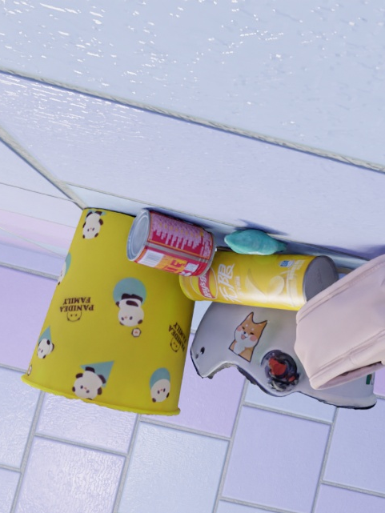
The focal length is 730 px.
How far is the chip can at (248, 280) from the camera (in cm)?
92.6
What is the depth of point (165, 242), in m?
0.873
